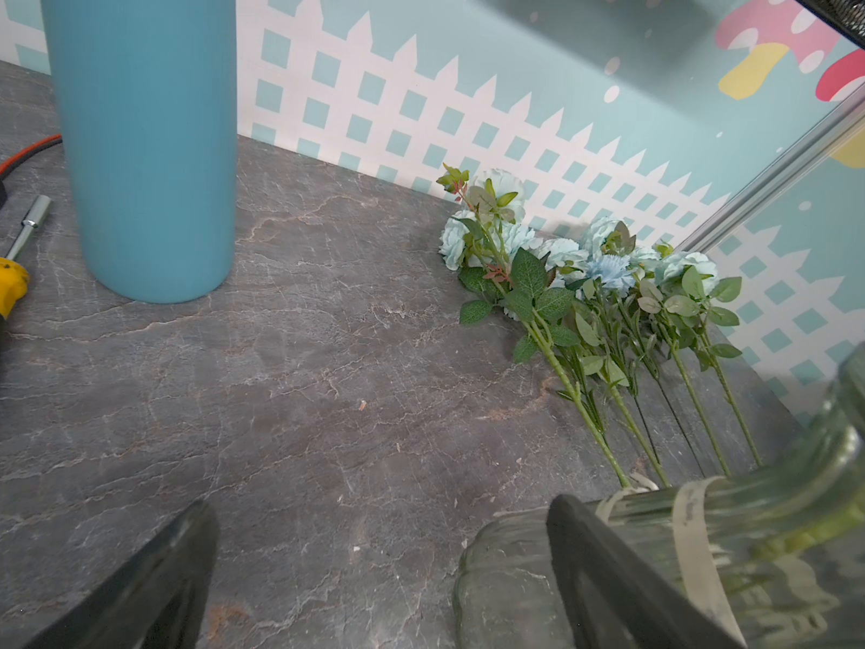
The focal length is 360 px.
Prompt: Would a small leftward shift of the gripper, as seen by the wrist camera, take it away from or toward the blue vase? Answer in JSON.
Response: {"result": "toward"}

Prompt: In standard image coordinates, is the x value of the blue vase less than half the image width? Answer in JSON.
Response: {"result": "yes"}

